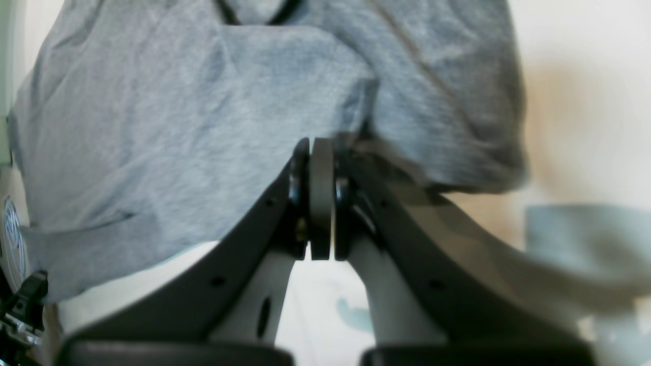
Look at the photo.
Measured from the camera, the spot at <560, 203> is 10.9 centimeters away.
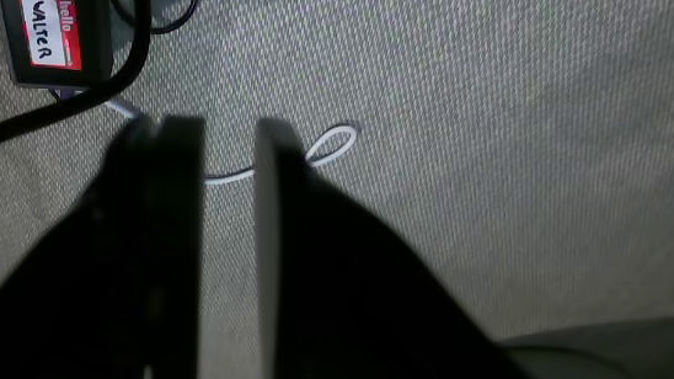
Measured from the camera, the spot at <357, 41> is 71.1 centimeters away.
